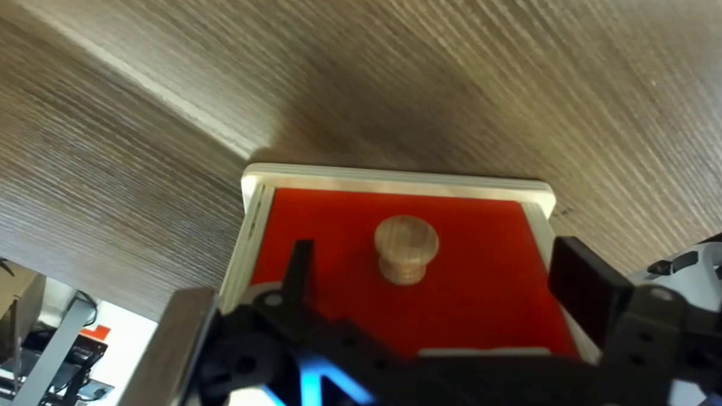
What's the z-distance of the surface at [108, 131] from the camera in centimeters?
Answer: 20.6 centimeters
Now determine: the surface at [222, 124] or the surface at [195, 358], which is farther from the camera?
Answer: The surface at [222, 124]
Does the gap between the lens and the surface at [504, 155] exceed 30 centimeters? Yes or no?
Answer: No
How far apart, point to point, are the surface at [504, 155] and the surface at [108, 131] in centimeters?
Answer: 18.5 centimeters
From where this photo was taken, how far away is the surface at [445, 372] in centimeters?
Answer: 8.9 centimeters
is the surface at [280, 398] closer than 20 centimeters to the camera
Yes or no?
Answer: Yes
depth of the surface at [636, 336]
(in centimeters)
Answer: 9.2 centimeters
